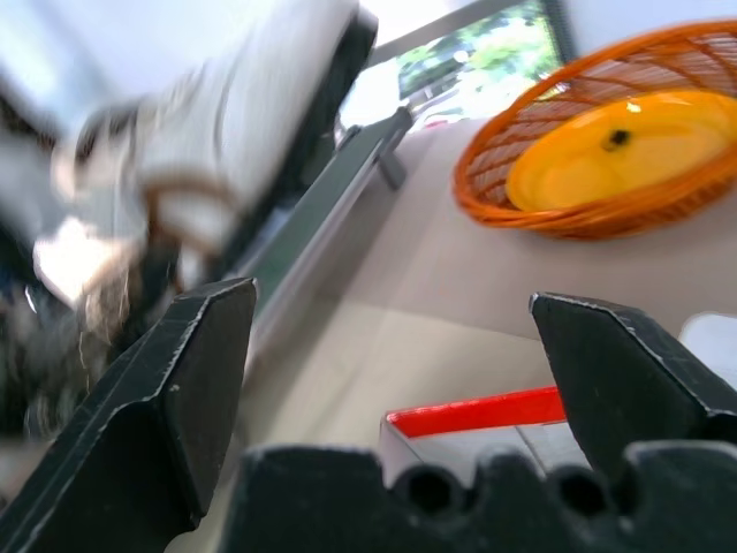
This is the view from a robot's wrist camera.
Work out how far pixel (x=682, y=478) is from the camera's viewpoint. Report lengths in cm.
Its depth is about 5.0 centimeters.
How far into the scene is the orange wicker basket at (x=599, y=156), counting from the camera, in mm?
Somewhere near 434 millimeters.
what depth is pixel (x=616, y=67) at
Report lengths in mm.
Looks like 416 millimeters.
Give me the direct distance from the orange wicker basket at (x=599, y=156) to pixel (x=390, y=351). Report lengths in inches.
The distance is about 10.8 inches.
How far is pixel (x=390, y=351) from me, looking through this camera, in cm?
43.5 centimeters.
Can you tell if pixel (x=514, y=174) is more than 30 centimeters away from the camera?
Yes
